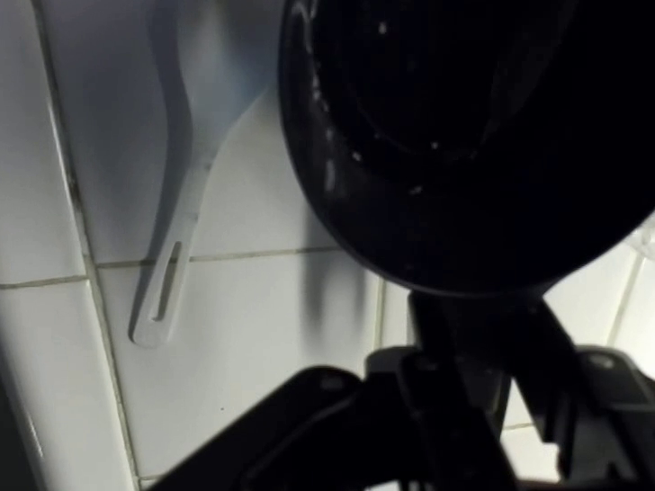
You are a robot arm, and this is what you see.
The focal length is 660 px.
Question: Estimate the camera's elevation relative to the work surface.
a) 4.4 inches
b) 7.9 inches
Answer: b)

